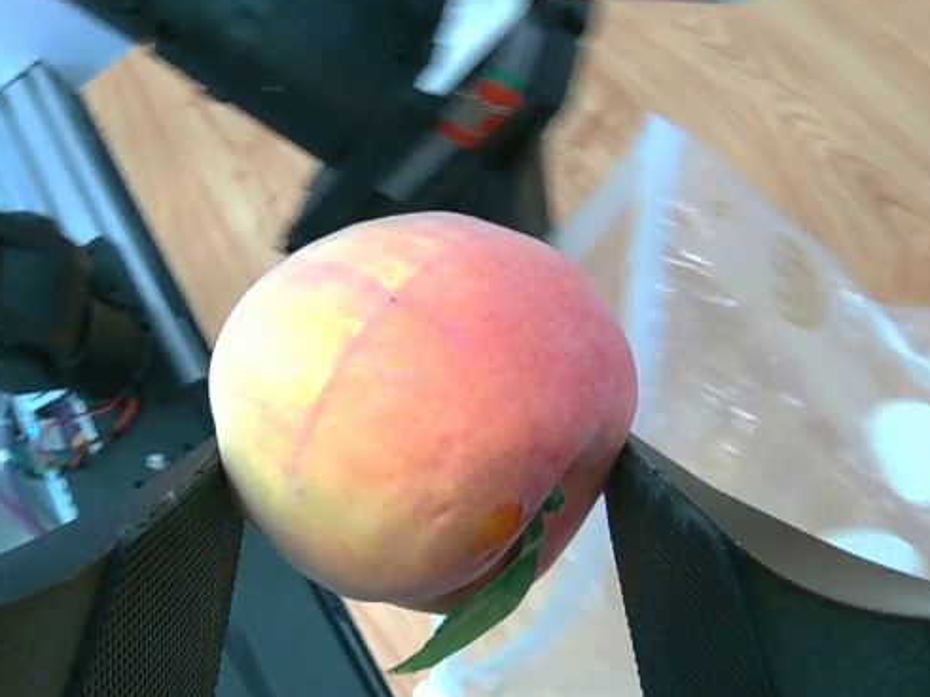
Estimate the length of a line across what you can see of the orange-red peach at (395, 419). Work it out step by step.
Real span ≈ 6.7 cm
Endpoints: (236, 484), (621, 328)
Span in the image = √((621 - 236)² + (484 - 328)²) = 415 px
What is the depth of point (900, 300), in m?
0.38
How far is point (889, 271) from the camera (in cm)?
38.5
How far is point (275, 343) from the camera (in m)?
0.11
